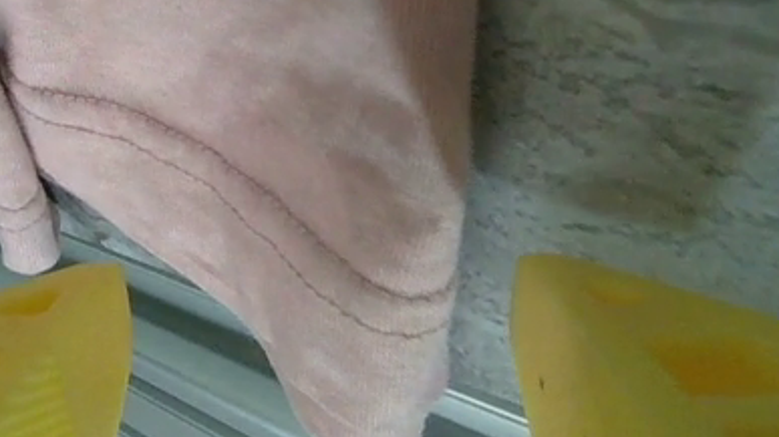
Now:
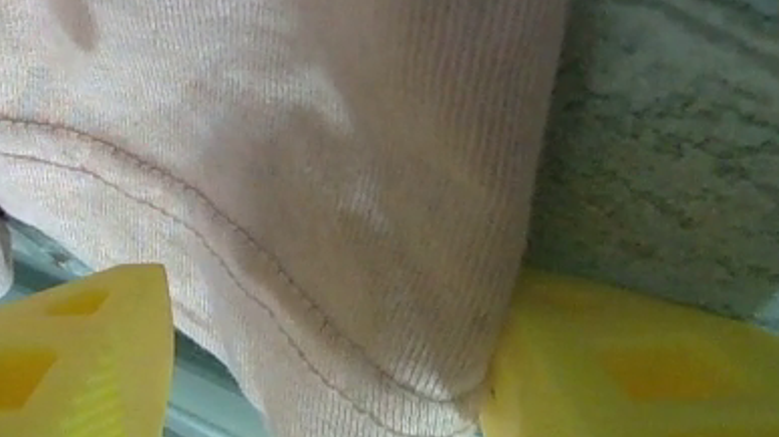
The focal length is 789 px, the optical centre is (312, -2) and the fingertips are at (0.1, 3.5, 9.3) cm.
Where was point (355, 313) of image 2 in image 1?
[340, 231]
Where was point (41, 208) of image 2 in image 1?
[85, 175]
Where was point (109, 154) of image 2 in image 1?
[142, 122]
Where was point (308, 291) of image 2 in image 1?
[304, 220]
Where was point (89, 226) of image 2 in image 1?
[125, 190]
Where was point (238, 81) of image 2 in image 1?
[244, 46]
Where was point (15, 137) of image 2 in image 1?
[66, 109]
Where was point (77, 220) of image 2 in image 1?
[115, 185]
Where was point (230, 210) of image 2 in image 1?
[240, 163]
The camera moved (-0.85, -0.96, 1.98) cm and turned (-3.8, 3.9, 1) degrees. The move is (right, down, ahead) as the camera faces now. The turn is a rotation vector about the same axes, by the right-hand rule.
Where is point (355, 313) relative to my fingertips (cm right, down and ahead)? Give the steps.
Same point in image 1: (340, 231)
Lens distortion: small
Corrected for the turn = (340, 231) rotated by (3.8, -3.9, -1) degrees = (290, 175)
Disparity in y = 175 − 313 = -138 px
Pixels from centre = 175 − (-2) = 177 px
Depth = (focal length × move down − pixels from centre × move ahead) / disparity = (789 × (-0.96) − 177 × 1.98) / (-138) = (-757.44 − 350.46) / (-138) = -1107.9 / (-138) = 8.0 cm
Right of the camera = (x − centre x) × depth / focal length = (355 − 312) × 8.0 / 789 = 0.4 cm
Down from the camera = (y − centre y) × depth / focal length = (313 − (-2)) × 8.0 / 789 = 3.2 cm
Offset = (right, down, depth) − fingertips = (0.4, 3.2, 8.0) − (0.1, 3.5, 9.3) = (0.3, -0.3, -1.3) cm
If I closed now, would that point be between the fingertips? yes
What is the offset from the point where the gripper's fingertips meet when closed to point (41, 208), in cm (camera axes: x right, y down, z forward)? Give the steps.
Same point in image 1: (85, 175)
Lens distortion: small
Corrected for the turn = (85, 175) rotated by (3.8, -3.9, -1) degrees = (32, 128)
Disparity in y = 128 − 208 = -80 px
Pixels from centre = 128 − (-2) = 130 px
Depth = (focal length × move down − pixels from centre × move ahead) / disparity = (789 × (-0.96) − 130 × 1.98) / (-80) = (-757.44 − 257.4) / (-80) = -1014.84 / (-80) = 12.7 cm
Right of the camera = (x − centre x) × depth / focal length = (41 − 312) × 12.7 / 789 = -4.4 cm
Down from the camera = (y − centre y) × depth / focal length = (208 − (-2)) × 12.7 / 789 = 3.4 cm
Offset = (right, down, depth) − fingertips = (-4.4, 3.4, 12.7) − (0.1, 3.5, 9.3) = (-4.5, -0.1, 3.4) cm
If I closed now, would that point be between the fingertips? no
